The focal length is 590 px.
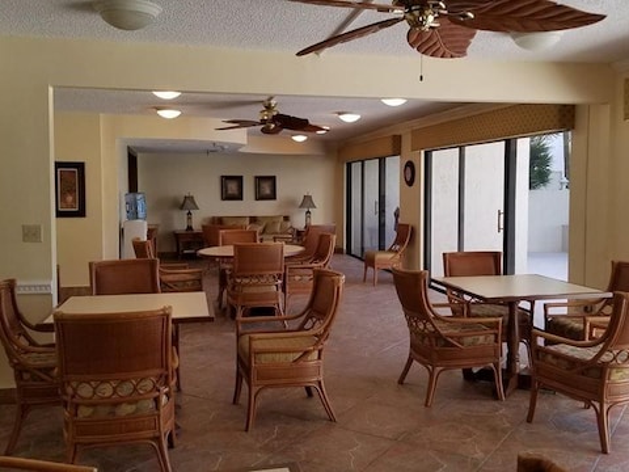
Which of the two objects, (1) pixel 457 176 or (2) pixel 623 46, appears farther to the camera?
(1) pixel 457 176

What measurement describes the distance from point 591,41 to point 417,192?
4.63 m

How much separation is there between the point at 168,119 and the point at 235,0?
5402mm

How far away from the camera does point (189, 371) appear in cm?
458

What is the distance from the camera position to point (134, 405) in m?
2.68

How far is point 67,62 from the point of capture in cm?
392

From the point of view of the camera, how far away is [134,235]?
8901 millimetres

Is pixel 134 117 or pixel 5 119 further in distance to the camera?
pixel 134 117

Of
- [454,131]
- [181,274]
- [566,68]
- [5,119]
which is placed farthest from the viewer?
[454,131]

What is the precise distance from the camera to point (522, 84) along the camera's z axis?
15.1 feet

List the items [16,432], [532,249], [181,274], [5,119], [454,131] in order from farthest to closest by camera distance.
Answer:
[532,249] → [454,131] → [181,274] → [5,119] → [16,432]

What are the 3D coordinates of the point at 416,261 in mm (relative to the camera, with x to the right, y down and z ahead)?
(1490, 375, 8647)

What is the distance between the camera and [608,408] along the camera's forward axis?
315 cm

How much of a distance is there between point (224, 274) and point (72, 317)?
4404 millimetres

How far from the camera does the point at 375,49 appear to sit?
13.7ft

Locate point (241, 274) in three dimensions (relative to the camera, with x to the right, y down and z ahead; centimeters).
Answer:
(-71, 38, 577)

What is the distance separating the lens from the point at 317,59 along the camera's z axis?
4.29m

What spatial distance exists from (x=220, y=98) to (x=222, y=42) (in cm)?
263

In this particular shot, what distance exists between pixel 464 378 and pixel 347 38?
2.72 meters

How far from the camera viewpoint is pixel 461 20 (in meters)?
2.33

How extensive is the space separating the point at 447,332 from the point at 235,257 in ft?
8.46

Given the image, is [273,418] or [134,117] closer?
[273,418]

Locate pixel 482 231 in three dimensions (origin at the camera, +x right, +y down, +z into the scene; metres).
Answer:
(2.32, -0.06, 8.09)
